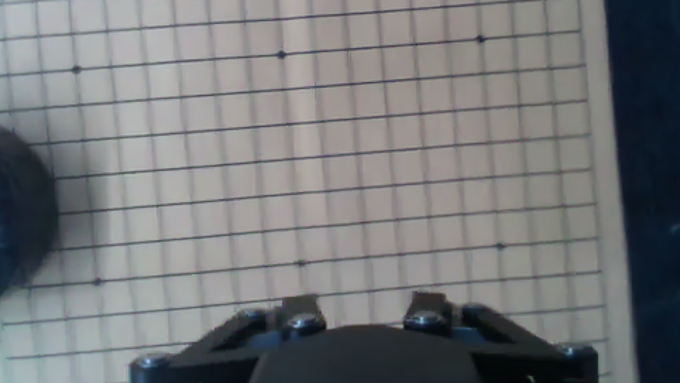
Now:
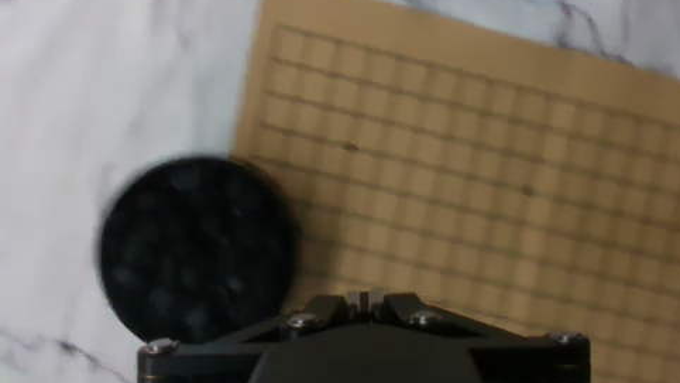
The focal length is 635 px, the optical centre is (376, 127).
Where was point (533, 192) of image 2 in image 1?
[287, 52]
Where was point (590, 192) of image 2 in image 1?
[350, 34]
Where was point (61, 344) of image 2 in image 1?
out of view
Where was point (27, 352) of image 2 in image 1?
out of view
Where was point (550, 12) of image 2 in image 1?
out of view
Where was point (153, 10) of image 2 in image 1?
out of view
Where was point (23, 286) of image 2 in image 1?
out of view
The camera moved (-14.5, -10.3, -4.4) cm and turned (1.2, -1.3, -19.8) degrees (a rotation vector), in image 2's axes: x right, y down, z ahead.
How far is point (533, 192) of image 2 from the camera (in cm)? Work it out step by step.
In image 1: (287, 52)
Lens distortion: small
Without the rotation = (287, 52) rotated by (-1.2, 1.3, 19.8) degrees = (330, 42)
Parallax in x = 330 − 533 = -203 px
Pixels from centre = 330 − 376 = -46 px
Depth = (focal length × move right − pixels from centre × move ahead) / parallax = (635 × (-14.5) − (-46) × (-4.4)) / (-203) = (-9207.5 − 202.4) / (-203) = -9409.9 / (-203) = 46.4 cm
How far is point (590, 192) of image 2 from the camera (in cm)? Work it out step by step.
In image 1: (350, 34)
Lens distortion: small
Without the rotation = (350, 34) rotated by (-1.2, 1.3, 19.8) degrees = (395, 46)
Parallax in x = 395 − 590 = -195 px
Pixels from centre = 395 − 376 = 19 px
Depth = (focal length × move right − pixels from centre × move ahead) / parallax = (635 × (-14.5) − 19 × (-4.4)) / (-195) = (-9207.5 − (-83.6)) / (-195) = -9123.9 / (-195) = 46.8 cm
